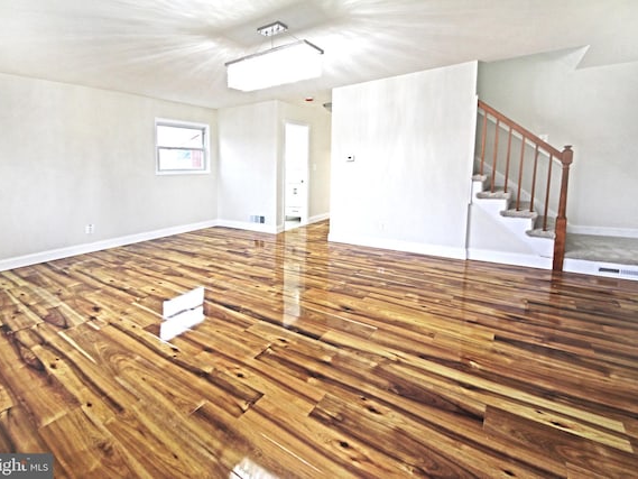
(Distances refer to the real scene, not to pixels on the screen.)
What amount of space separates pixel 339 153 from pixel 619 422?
4611 millimetres

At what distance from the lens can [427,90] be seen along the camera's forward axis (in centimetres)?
454

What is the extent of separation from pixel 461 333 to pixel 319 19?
270 centimetres

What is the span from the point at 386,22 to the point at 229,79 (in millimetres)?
1769

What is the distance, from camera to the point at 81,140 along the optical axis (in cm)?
501

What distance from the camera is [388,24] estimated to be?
2.92 m

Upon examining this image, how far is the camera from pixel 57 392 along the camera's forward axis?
1.94 m

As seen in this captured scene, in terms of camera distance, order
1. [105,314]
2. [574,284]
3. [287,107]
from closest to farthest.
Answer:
[105,314]
[574,284]
[287,107]

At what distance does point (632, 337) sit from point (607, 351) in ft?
1.31

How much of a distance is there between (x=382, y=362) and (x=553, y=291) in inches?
88.5

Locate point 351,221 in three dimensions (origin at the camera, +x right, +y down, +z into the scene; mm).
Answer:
(519, -281, 5541)

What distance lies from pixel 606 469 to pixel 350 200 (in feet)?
14.6

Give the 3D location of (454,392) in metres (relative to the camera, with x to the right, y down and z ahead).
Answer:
(0.73, 0.82, 1.87)

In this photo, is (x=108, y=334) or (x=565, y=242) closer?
(x=108, y=334)

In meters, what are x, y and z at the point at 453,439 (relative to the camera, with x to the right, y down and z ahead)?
(0.60, 0.89, 1.55)

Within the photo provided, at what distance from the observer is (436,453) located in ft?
4.83

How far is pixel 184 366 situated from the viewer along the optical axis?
217 cm

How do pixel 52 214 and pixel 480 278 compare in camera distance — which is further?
pixel 52 214

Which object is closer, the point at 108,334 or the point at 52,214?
the point at 108,334

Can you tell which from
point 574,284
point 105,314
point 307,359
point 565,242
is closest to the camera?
point 307,359

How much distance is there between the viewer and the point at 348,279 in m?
3.80

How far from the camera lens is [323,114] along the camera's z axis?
7.32m

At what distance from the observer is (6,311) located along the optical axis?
3055mm
